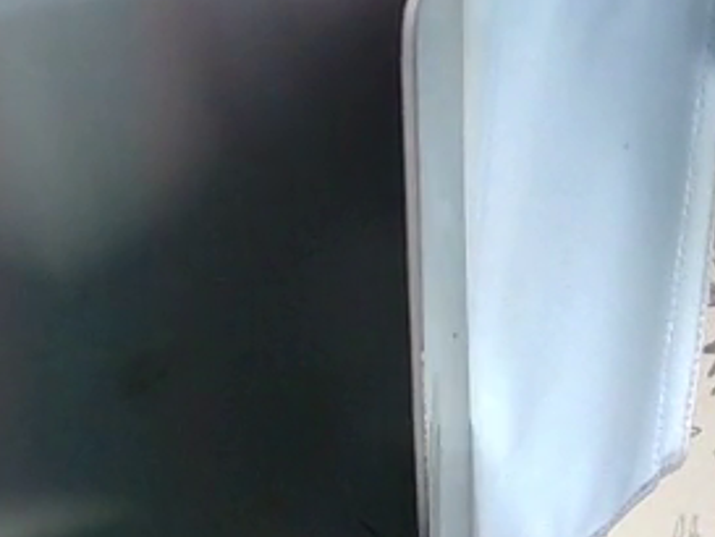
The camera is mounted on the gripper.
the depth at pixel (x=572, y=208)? That's 11.9 cm.
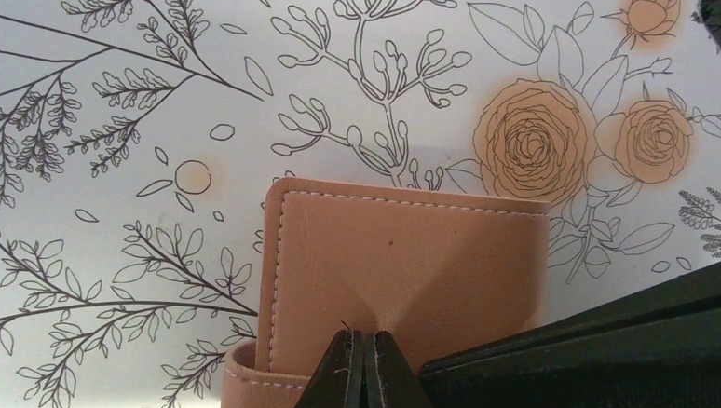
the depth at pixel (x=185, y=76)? That's 10.2 cm.
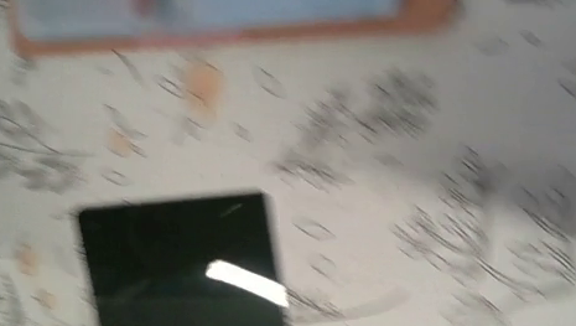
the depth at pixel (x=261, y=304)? That's 17.2 cm.
